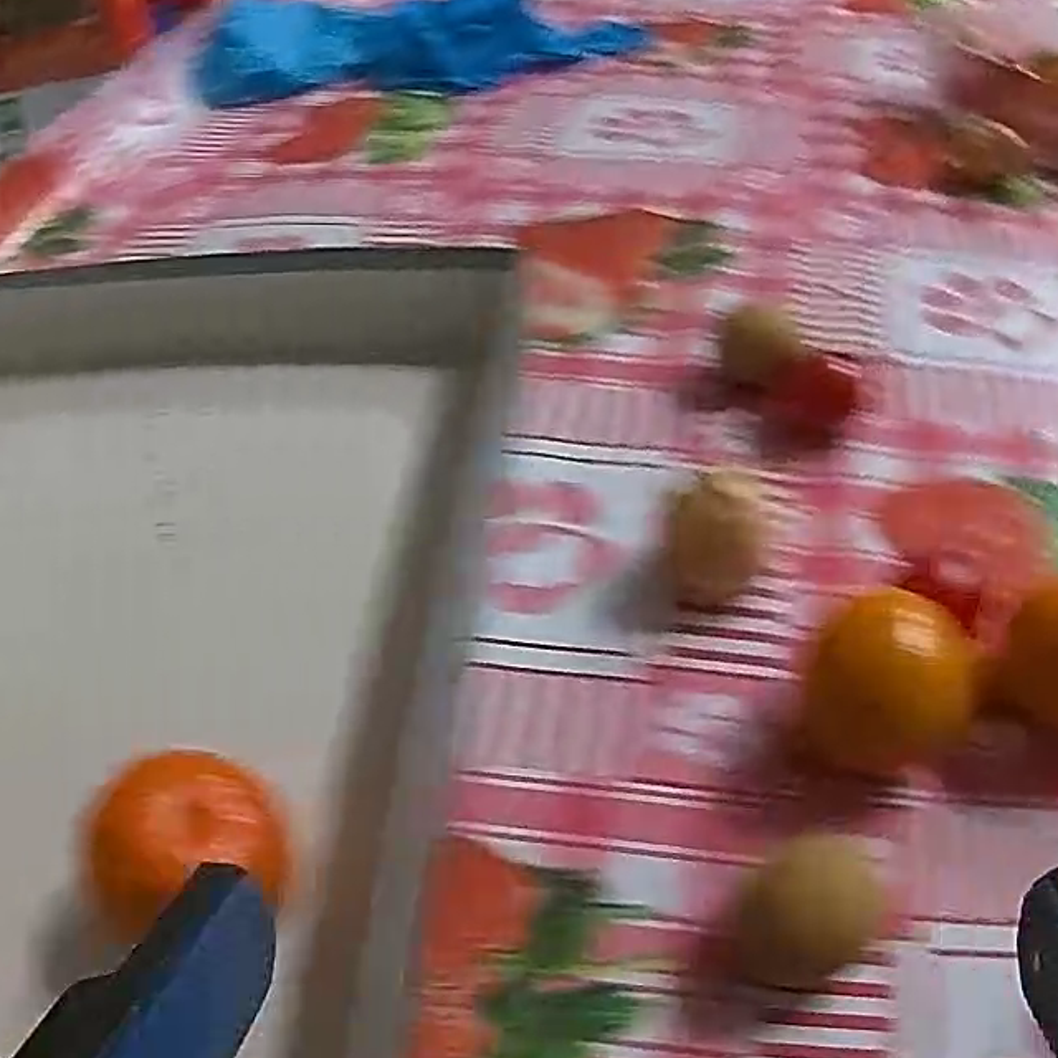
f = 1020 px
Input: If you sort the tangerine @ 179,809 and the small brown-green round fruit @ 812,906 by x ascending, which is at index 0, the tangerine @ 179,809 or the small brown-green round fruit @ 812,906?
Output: The tangerine.
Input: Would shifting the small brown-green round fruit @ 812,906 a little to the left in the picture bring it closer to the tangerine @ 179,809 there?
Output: Yes.
